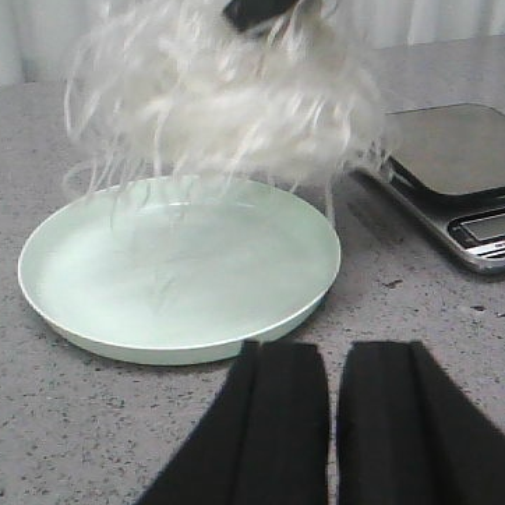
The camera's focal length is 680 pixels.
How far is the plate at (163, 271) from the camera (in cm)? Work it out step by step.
Real span ≈ 17.6 cm
Edge pixels: (18, 271), (336, 271)
Apparent span = 336 − 18 = 318 px
Depth = focal length × real span / apparent span = 680 × 17.6 / 318 = 37.6 cm
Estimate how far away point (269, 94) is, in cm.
32.8
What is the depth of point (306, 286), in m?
0.40
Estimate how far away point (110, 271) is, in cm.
41.0
